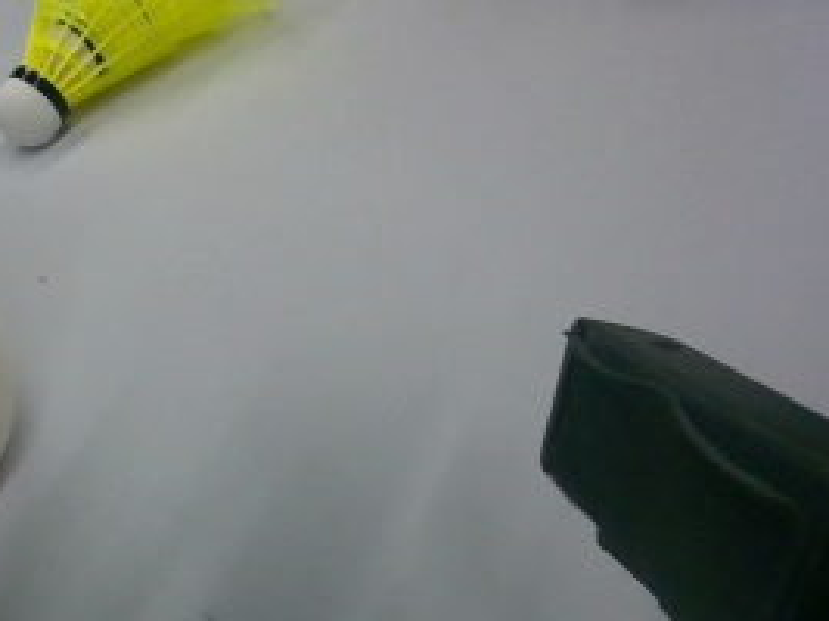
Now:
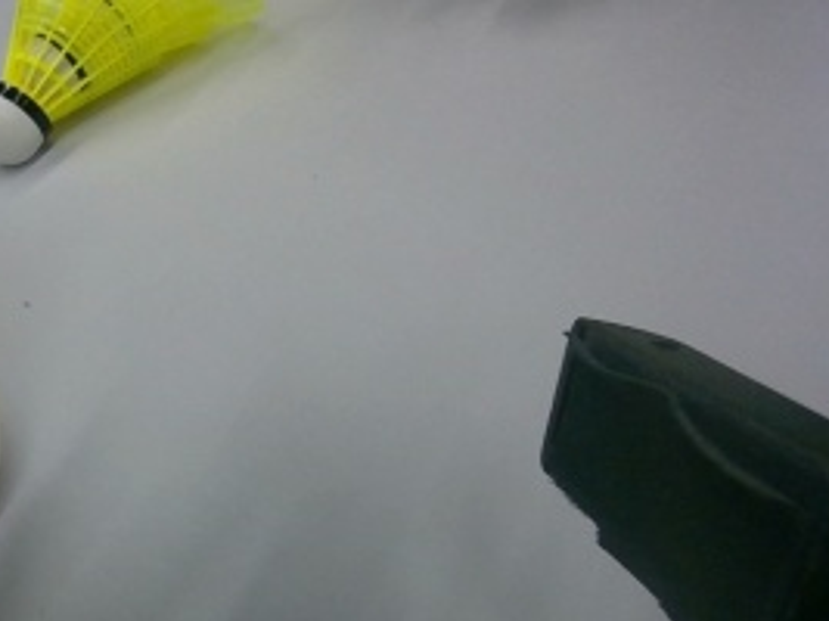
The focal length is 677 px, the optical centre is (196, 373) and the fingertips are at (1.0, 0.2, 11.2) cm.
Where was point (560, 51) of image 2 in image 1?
[568, 47]
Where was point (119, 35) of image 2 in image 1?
[137, 22]
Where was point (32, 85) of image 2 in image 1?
[52, 70]
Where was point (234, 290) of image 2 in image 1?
[242, 271]
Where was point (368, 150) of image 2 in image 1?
[377, 139]
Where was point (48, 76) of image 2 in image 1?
[67, 61]
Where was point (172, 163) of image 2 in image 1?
[185, 146]
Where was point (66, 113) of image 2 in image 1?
[84, 97]
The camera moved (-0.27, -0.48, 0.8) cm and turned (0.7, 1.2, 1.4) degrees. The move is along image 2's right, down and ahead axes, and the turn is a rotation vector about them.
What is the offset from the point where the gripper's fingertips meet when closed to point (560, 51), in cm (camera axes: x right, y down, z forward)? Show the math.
Match in image 1: (568, 47)
Lens distortion: small
Corrected for the turn = (568, 47) rotated by (-0.7, -1.2, -1.4) degrees = (540, 52)
Shift in x = 540 - 560 = -20 px
Pixels from centre = 540 - 196 = 344 px
Depth = (focal length * move right - pixels from centre * move ahead) / shift = (677 * (-0.27) - 344 * 0.8) / (-20) = (-182.79 - 275.2) / (-20) = -457.99 / (-20) = 22.9 cm
Right of the camera ≈ 12.5 cm
Down from the camera ≈ -11.0 cm
From the fingertips = (right, down, depth) - fingertips = (12.5, -11.0, 22.9) - (1.0, 0.2, 11.2) = (11.5, -11.2, 11.7) cm
Between the fingers? no
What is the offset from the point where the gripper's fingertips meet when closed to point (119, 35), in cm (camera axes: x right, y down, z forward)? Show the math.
Match in image 1: (137, 22)
Lens distortion: small
Corrected for the turn = (137, 22) rotated by (-0.7, -1.2, -1.4) degrees = (115, 33)
Shift in x = 115 - 119 = -4 px, too small to triangulate
Estimated depth ≈ 26.3 cm
Right of the camera = (x - centre x) * depth / focal length = (119 - 196) * 26.3 / 677 = -3.0 cm
Down from the camera = (y - centre y) * depth / focal length = (35 - 373) * 26.3 / 677 = -13.1 cm
From the fingertips = (right, down, depth) - fingertips = (-3.0, -13.1, 26.3) - (1.0, 0.2, 11.2) = (-4.0, -13.3, 15.1) cm
Between the fingers? no
